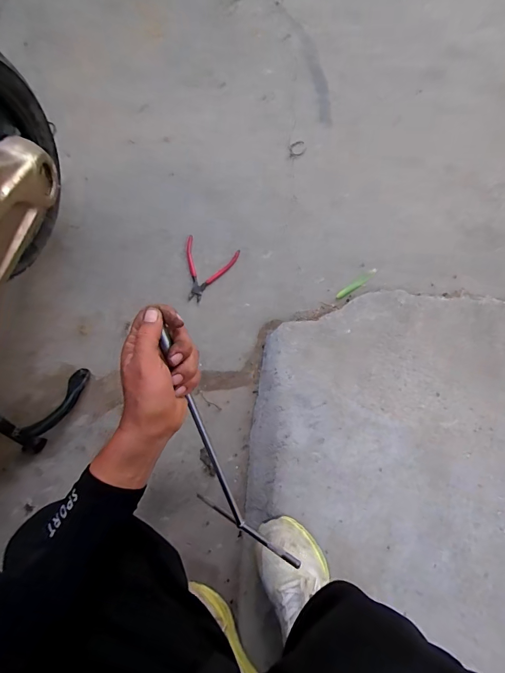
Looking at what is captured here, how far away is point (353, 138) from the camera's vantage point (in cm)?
86.5

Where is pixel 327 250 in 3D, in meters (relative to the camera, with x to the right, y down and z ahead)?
(0.164, -0.188, 0.805)

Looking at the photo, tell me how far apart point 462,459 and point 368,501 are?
18.4cm

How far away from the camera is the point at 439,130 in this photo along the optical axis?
0.859 metres

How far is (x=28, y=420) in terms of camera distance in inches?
28.84

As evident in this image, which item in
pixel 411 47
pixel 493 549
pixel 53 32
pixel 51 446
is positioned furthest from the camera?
pixel 53 32

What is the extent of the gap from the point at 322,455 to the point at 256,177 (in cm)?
61.6

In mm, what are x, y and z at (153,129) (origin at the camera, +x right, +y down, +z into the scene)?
(-228, -476, 845)

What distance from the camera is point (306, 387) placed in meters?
0.694

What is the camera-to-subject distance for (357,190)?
837 mm

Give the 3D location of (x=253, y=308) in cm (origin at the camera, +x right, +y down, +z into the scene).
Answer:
(0.2, -6.0, 78.6)

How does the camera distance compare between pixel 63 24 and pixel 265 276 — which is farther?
pixel 63 24

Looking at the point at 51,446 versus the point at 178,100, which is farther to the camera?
the point at 178,100

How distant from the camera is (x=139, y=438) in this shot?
345 millimetres

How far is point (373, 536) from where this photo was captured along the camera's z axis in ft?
2.040

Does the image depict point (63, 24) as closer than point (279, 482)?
No

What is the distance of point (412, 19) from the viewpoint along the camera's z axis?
0.869 m

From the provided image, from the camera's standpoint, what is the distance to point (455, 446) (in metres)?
0.653

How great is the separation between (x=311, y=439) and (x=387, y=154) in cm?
67.0

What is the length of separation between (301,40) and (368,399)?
875 mm

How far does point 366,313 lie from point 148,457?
531 millimetres

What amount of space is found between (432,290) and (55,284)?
796 millimetres

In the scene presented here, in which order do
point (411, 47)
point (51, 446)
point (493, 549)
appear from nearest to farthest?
1. point (493, 549)
2. point (51, 446)
3. point (411, 47)
